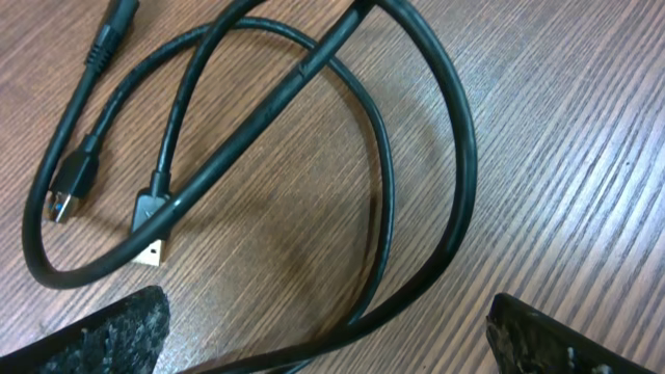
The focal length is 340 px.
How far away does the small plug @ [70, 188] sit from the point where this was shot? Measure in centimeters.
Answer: 14.0 cm.
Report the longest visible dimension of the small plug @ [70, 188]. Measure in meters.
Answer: 0.039 m.
